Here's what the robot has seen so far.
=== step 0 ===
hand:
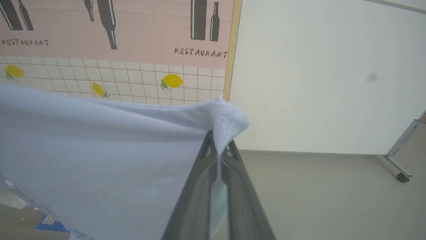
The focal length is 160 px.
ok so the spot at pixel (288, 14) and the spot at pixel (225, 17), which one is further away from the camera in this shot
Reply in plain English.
The farther one is the spot at pixel (288, 14).
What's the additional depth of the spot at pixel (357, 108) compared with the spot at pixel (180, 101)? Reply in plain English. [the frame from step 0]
About 0.194m further away.
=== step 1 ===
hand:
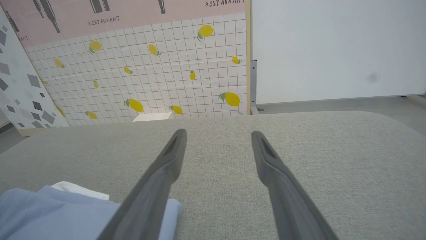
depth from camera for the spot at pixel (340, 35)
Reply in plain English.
The depth is 0.806m.
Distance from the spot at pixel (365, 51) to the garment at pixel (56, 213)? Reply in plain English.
It's about 1.286m.
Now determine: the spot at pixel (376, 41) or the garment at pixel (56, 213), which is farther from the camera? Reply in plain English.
The more distant is the spot at pixel (376, 41).
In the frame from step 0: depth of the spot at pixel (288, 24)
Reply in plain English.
The spot at pixel (288, 24) sits about 0.586m away.
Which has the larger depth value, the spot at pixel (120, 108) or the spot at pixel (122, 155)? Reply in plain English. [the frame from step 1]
I'd go with the spot at pixel (120, 108).
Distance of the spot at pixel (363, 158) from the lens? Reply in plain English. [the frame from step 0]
Around 1.012m.
